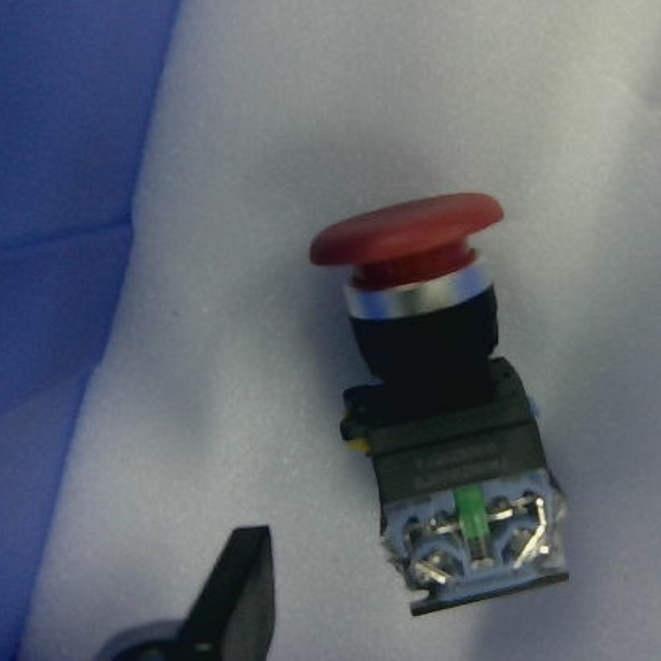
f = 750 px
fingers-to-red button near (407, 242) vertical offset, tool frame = 6.6 centimetres up
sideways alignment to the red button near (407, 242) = 1.4 centimetres left
